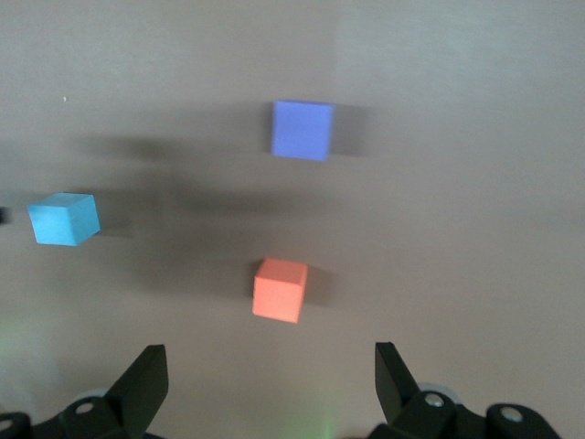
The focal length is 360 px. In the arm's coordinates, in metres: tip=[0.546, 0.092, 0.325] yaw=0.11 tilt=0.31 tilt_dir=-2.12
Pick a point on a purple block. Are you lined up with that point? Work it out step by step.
Purple block: at (302, 130)
Going straight down, the gripper lands at: (332, 178)
Error right in the image: about -0.030 m
Error up in the image: about 0.070 m
Image right, in the arm's axes = (cos(yaw), sin(yaw)) = (cos(0.11), sin(0.11)) = (0.994, 0.110)
Image up, in the arm's axes = (-sin(yaw), cos(yaw)) = (-0.110, 0.994)
Move = error right * image right + error up * image up = -0.030 * (0.994, 0.110) + 0.070 * (-0.110, 0.994) = (-0.038, 0.066) m
Target = tip + move = (0.546, 0.092) + (-0.038, 0.066) = (0.508, 0.158) m
Distance to move = sqrt((-0.038)^2 + 0.066^2) = 0.076 m
Lined up (within 0.02 m)? 0.076 >= 0.02, so no
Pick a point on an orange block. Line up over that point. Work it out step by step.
Orange block: at (280, 289)
Going straight down, the gripper lands at: (332, 178)
Error right in the image: about -0.062 m
Error up in the image: about -0.139 m
Image right, in the arm's axes = (cos(yaw), sin(yaw)) = (cos(0.11), sin(0.11)) = (0.994, 0.110)
Image up, in the arm's axes = (-sin(yaw), cos(yaw)) = (-0.110, 0.994)
Move = error right * image right + error up * image up = -0.062 * (0.994, 0.110) + (-0.139) * (-0.110, 0.994) = (-0.046, -0.145) m
Target = tip + move = (0.546, 0.092) + (-0.046, -0.145) = (0.500, -0.053) m
Distance to move = sqrt((-0.046)^2 + (-0.145)^2) = 0.152 m
Lined up already (within 0.02 m)? 0.152 >= 0.02, so no
